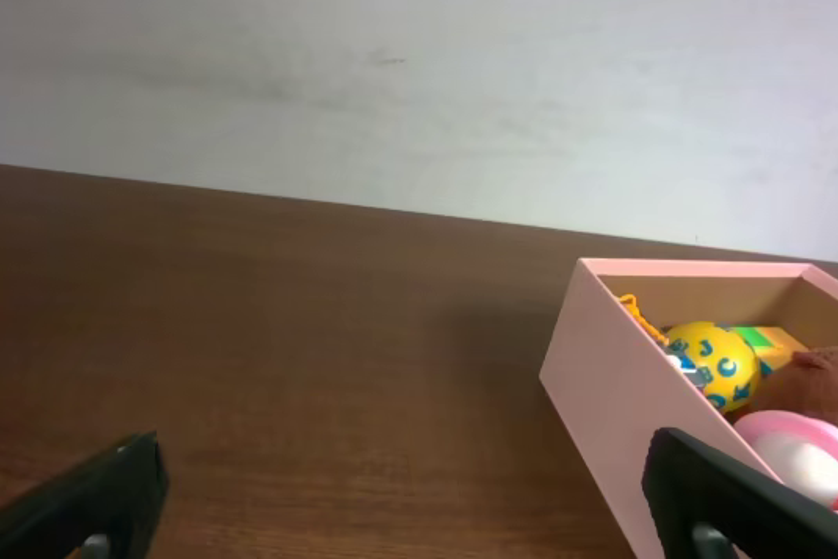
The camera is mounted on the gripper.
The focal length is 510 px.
What's the approach-axis offset to the brown plush toy at 837,385 from the fingertips? I need it in millimeters.
=> 161 millimetres
Forward gap along the approach axis between gripper tips and the yellow ball at 711,345? I need it in millimeters.
=> 210 millimetres
Give the lateral move that would center the gripper on the brown plush toy at 837,385. I need it in millimeters.
=> 245 millimetres to the right
Which direction and how far sideways to align the fingertips with the yellow ball at 711,345? I need it in millimeters.
=> 200 millimetres to the right
